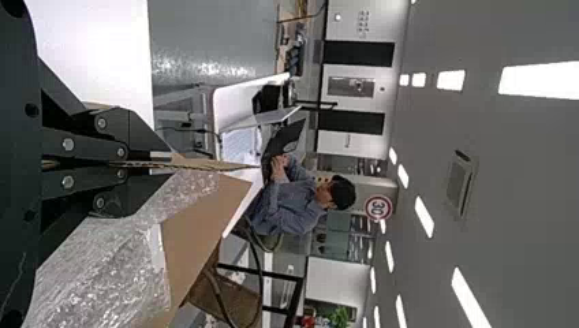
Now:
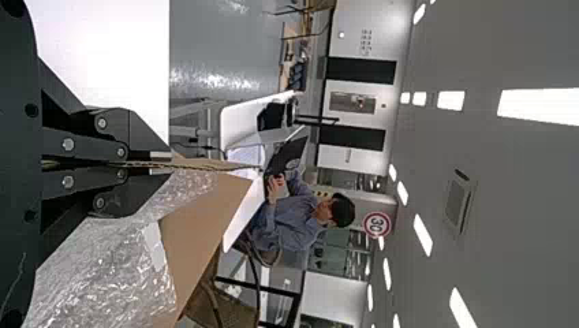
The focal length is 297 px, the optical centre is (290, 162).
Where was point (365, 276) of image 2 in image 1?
[367, 260]
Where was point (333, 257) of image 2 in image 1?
[336, 242]
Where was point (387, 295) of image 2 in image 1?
[389, 278]
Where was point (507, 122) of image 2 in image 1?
[508, 100]
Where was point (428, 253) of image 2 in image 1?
[429, 235]
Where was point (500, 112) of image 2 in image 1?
[501, 90]
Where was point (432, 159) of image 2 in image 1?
[432, 140]
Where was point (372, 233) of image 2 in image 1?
[373, 216]
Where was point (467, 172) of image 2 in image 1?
[468, 153]
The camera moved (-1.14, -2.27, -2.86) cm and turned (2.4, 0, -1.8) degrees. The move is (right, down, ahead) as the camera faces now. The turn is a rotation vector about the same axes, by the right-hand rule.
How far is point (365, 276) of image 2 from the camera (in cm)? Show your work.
In image 1: (367, 260)
Lens distortion: small
Without the rotation = (367, 260) rotated by (-2.4, 0, 1.8) degrees = (365, 276)
Parallax in x = 365 − 365 = 0 px, too small to triangulate
Estimated depth ≈ 1093.7 cm
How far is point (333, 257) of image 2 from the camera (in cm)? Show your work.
In image 1: (336, 242)
Lens distortion: small
Without the rotation = (336, 242) rotated by (-2.4, 0, 1.8) degrees = (334, 257)
Parallax in x = 334 − 333 = 1 px, too small to triangulate
Estimated depth ≈ 1120.3 cm
